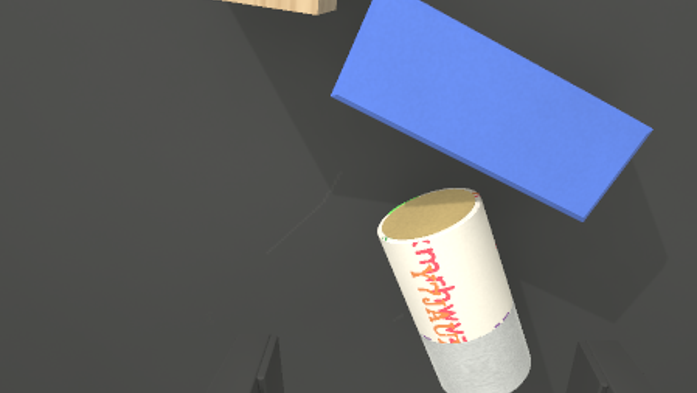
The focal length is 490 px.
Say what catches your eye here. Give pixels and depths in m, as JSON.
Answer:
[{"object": "block", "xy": [485, 104], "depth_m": 0.096}, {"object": "battery", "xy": [457, 292], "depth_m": 0.109}]

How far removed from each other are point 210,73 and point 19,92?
49 mm

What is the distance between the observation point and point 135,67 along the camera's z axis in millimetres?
125

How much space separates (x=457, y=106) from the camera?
0.319 ft

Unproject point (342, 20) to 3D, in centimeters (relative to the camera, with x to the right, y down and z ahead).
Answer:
(-0.1, -4.0, 11.6)

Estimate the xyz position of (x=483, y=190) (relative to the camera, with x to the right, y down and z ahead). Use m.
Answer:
(0.035, -0.002, 0.127)

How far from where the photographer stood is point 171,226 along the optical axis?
0.462ft

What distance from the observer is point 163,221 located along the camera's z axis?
140 mm

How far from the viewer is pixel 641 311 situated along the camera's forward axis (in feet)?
0.444

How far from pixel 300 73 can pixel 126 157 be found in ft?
0.171

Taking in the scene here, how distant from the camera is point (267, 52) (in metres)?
0.120

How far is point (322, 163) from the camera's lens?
0.129 m

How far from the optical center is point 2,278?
15.4 centimetres

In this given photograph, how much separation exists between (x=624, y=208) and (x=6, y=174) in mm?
165

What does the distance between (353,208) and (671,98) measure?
0.268ft
